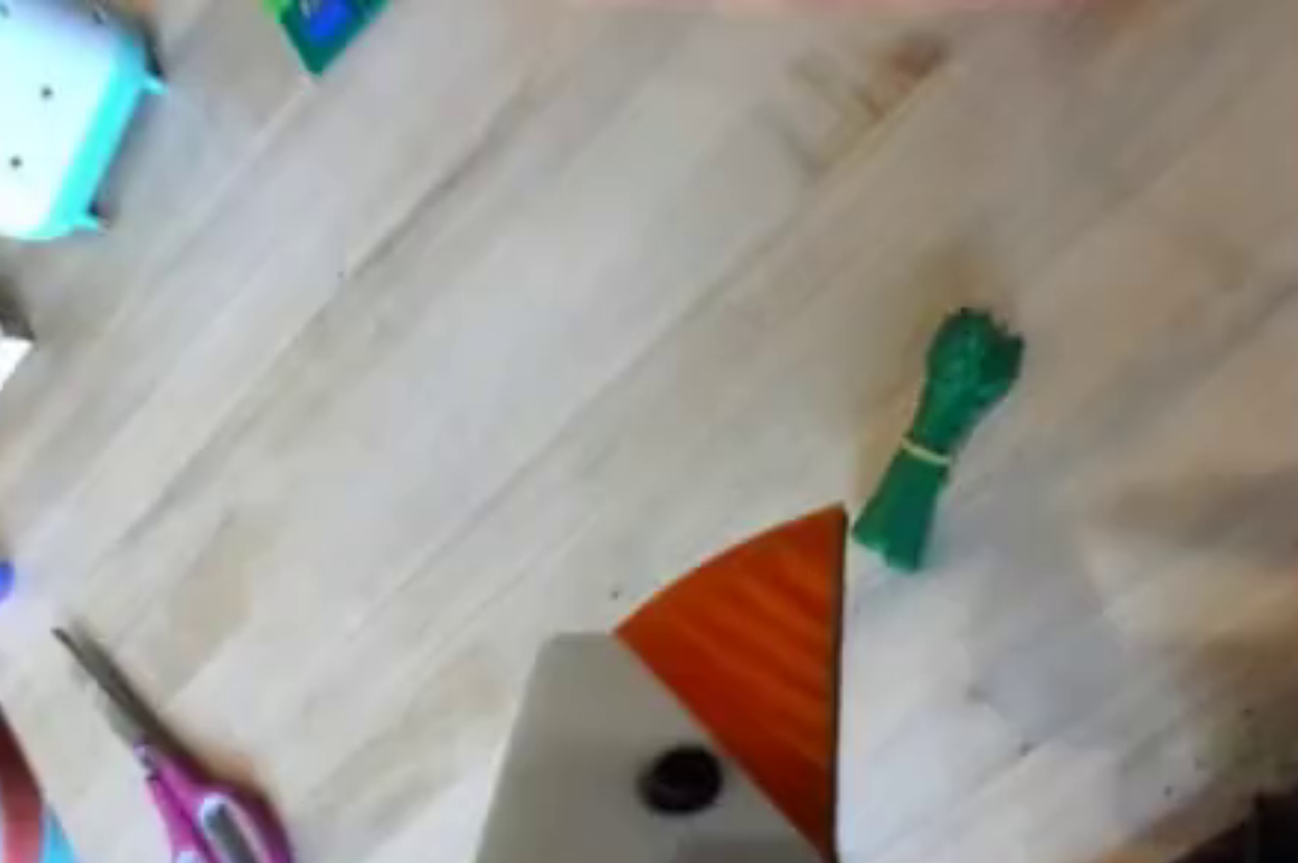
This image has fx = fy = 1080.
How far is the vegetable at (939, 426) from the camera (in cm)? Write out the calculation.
Physical span ≈ 9.5 cm
Edges: (877, 552), (993, 319)
Apparent span = √((993 − 877)² + (552 − 319)²) = 260 px
Distance from the camera = focal length × physical span / apparent span = 1080 × 9.5 / 260 = 39.5 cm
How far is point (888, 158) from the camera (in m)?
0.432
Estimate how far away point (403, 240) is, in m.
0.533
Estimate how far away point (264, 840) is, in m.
0.529
